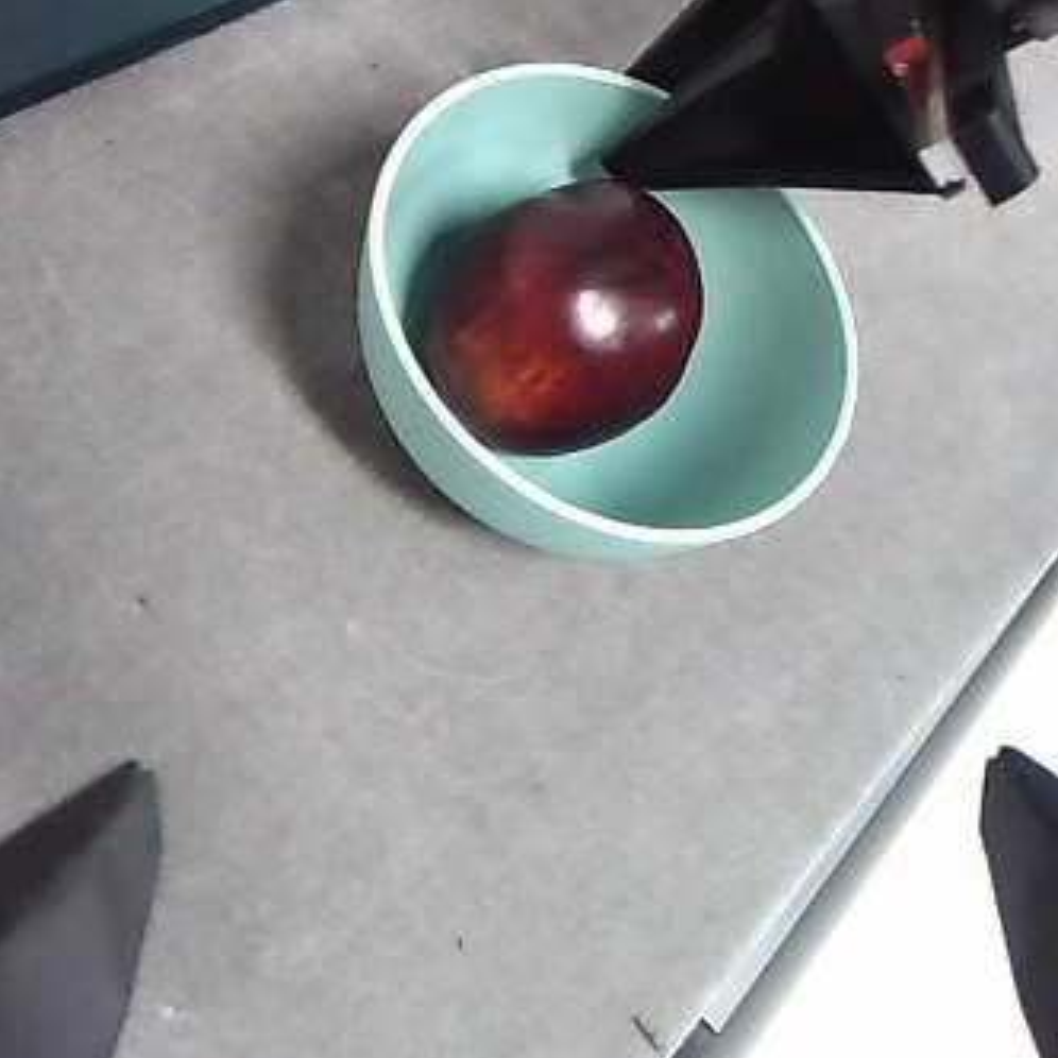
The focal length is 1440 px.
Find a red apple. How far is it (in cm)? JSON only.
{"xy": [562, 326], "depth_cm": 31.3}
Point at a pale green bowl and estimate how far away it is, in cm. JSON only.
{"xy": [753, 428], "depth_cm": 34.8}
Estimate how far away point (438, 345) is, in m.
0.328
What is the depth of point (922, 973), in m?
0.346
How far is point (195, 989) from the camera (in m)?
0.278
